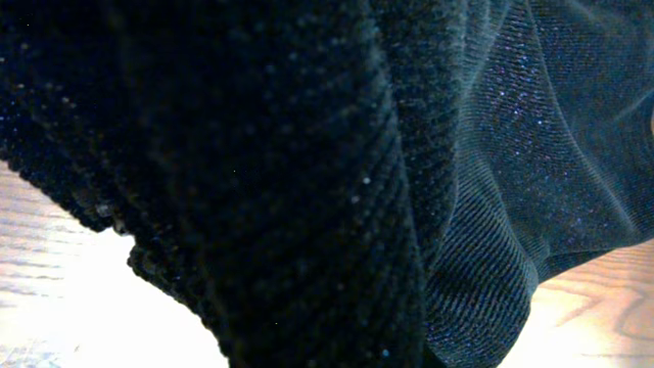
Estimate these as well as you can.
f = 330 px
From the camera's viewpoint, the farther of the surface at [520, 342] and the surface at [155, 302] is the surface at [520, 342].
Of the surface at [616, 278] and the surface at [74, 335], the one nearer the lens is the surface at [74, 335].
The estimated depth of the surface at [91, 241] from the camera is 18 centimetres.
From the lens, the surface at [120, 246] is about 18 centimetres away.
